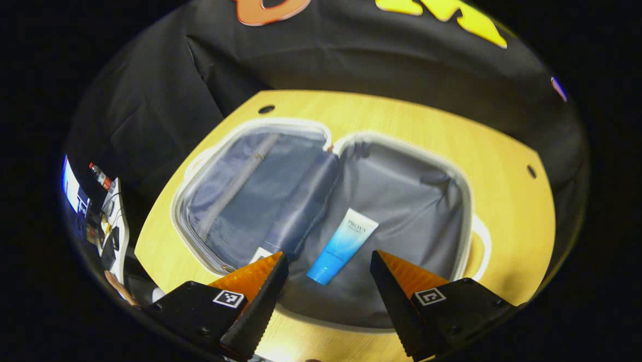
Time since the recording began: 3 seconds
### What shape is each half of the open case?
Each half is roughly a rectangle with rounded corners.

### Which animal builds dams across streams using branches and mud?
Beavers build dams across streams using branches and mud.

### What's the camera depth reading for the suitcase located at (464, 202)? Give it in cm. Answer in JSON.
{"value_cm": 18.1}

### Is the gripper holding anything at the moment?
No, the gripper's fingers are open and don't appear to be holding anything.

### depth of the wooden table located at (420, 125)
Give it in cm. Answer in JSON.
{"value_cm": 35.8}

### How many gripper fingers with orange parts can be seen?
There are two gripper fingers with orange parts.

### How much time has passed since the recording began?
3 seconds have passed since the recording began.

